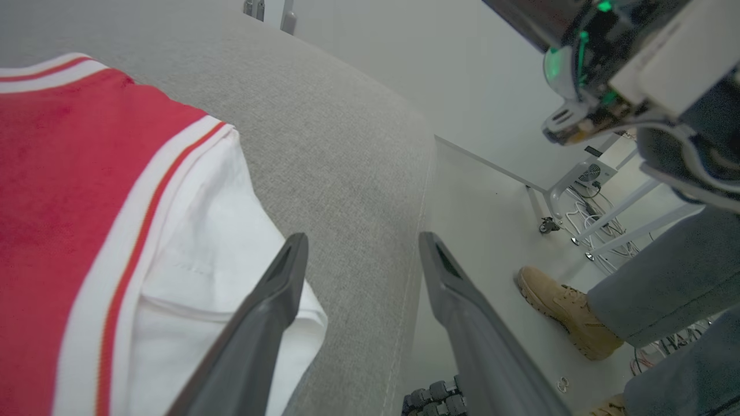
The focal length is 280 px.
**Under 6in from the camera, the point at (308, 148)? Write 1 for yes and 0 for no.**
0

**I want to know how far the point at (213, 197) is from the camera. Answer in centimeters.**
15.1cm

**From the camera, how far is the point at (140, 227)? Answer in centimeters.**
12.3cm

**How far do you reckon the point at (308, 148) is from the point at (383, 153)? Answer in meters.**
0.081m

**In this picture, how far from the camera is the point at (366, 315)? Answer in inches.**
6.3in

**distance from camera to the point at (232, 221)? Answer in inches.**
5.8in

